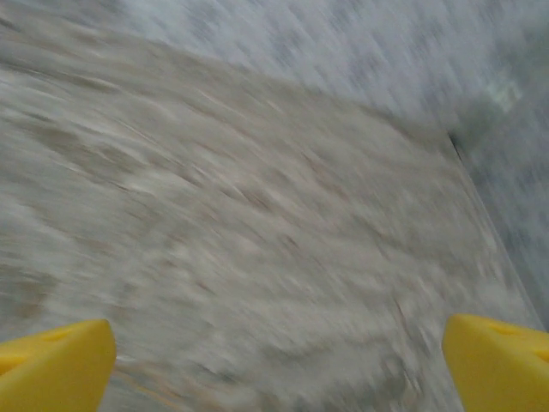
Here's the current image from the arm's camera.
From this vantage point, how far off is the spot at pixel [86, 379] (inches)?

3.2 in.

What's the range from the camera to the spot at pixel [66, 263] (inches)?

8.7 in.

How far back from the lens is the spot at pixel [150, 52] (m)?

0.421 m.

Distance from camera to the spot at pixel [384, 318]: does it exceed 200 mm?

Yes.

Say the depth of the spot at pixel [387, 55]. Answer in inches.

18.2 in.

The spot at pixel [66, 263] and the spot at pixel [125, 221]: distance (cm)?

4.9 cm.

